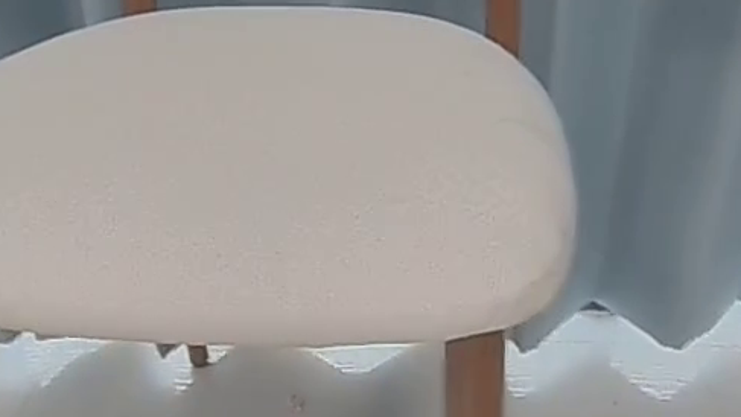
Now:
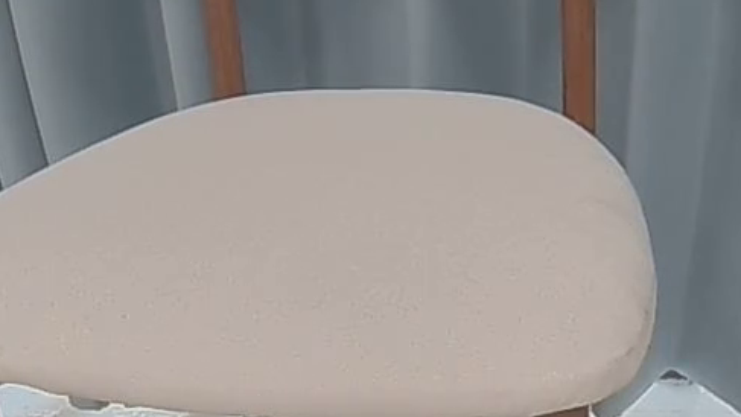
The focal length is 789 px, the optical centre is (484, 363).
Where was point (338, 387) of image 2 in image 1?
[252, 308]
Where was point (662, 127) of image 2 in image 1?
[587, 54]
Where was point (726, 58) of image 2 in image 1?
out of view
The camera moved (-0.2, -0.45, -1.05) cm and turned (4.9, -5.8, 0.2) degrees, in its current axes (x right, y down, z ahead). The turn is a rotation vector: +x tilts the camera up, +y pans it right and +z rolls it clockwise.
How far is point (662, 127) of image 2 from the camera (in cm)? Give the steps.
Match in image 1: (587, 54)
Lens distortion: too large to triangulate
Depth ≈ 75.2 cm
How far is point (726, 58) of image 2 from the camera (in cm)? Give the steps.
Match in image 1: out of view, so can't triangulate
Depth ≈ 73.6 cm
